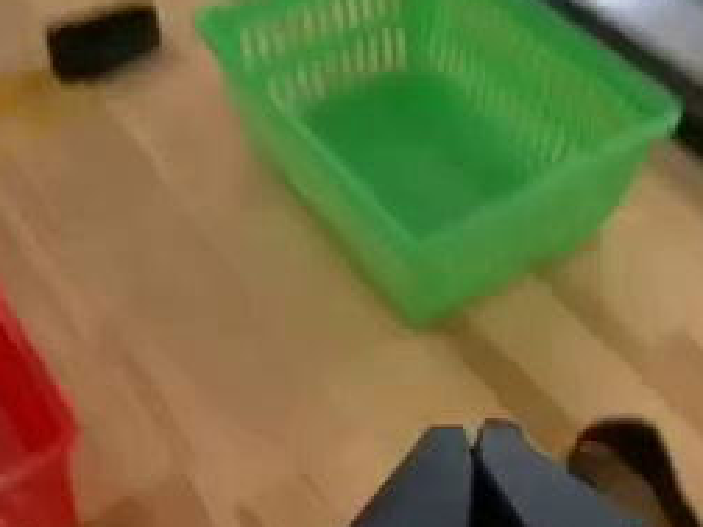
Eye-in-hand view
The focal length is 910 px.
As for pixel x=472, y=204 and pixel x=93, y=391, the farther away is pixel x=472, y=204.
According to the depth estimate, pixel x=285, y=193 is 36.5 cm from the camera.
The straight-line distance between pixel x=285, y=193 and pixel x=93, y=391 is 11.1 cm.
